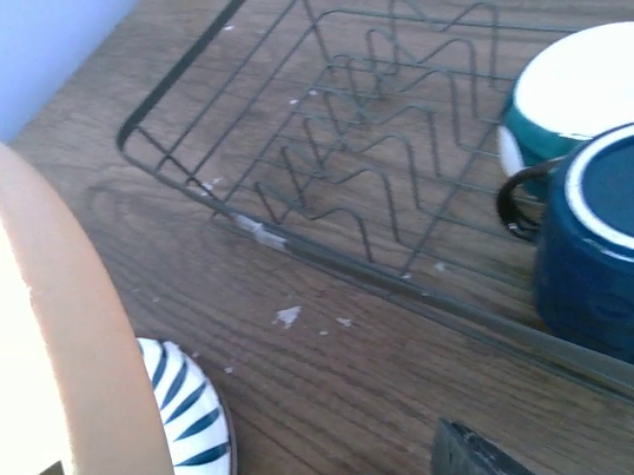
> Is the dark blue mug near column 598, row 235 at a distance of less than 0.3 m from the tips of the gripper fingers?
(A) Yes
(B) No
A
